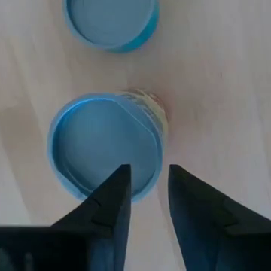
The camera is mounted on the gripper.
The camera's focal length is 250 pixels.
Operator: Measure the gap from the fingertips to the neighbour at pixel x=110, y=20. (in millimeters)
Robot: 118mm
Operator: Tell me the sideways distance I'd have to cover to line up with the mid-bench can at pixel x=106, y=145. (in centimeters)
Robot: left by 2.2cm
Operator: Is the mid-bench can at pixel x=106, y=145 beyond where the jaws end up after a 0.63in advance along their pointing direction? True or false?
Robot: true
